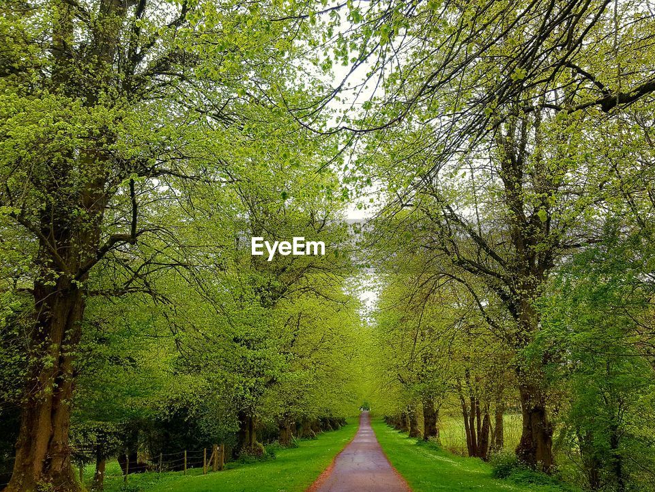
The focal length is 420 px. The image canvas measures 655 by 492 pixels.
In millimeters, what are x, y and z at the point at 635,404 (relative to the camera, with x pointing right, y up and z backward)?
(7291, -3738, -9390)

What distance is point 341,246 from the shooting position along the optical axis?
22192mm

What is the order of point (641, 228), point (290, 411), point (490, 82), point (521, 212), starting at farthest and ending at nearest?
point (290, 411), point (521, 212), point (641, 228), point (490, 82)

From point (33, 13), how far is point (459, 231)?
13.1 m

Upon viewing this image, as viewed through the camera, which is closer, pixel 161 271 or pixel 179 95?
pixel 179 95

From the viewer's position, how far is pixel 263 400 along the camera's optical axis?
19.9 m

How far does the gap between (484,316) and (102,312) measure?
12510 mm

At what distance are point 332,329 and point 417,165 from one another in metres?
21.2

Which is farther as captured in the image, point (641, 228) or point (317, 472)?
point (317, 472)

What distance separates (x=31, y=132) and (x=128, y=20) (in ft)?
18.2

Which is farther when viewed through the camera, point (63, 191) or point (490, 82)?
point (63, 191)

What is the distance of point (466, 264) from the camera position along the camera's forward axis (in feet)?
45.1

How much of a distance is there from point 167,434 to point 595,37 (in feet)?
84.2

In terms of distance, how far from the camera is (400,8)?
430cm

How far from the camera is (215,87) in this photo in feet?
40.3

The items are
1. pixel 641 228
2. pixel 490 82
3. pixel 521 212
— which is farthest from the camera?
pixel 521 212

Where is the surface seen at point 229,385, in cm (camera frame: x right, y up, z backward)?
(-374, -542, -1687)

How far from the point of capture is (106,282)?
499 inches

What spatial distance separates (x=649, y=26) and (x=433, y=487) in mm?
11983

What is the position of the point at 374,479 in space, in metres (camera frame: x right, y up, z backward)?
(1.59, -7.62, -13.76)

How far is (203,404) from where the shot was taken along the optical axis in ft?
72.2

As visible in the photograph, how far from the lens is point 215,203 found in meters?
11.1

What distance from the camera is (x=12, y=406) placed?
12619 mm
